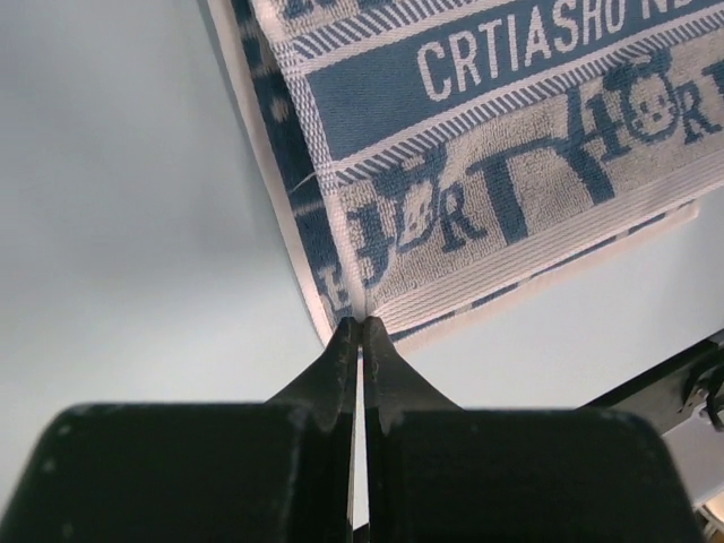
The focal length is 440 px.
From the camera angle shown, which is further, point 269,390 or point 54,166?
point 269,390

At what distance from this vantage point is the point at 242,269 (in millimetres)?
170

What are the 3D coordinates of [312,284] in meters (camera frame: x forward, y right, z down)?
(0.184, -0.020, 0.004)

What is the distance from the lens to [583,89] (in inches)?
7.13

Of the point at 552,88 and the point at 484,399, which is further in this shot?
the point at 484,399

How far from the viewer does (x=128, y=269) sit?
152mm

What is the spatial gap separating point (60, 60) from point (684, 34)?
23.8cm

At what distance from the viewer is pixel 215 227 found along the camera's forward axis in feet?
0.514

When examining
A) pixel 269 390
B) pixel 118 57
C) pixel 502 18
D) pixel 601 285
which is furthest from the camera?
pixel 601 285

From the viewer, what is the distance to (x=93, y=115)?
12.5cm

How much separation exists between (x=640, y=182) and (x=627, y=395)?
262 millimetres

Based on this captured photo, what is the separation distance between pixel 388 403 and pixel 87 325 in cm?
12.8

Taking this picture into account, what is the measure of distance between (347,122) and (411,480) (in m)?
0.126

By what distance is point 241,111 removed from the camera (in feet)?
0.462

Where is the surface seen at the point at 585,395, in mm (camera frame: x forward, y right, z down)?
(360, 185, 100)

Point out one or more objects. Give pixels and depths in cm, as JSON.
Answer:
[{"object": "towel", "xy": [509, 136], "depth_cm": 17.2}]

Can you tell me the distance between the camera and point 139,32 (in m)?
0.120

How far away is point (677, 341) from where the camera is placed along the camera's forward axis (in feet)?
1.256
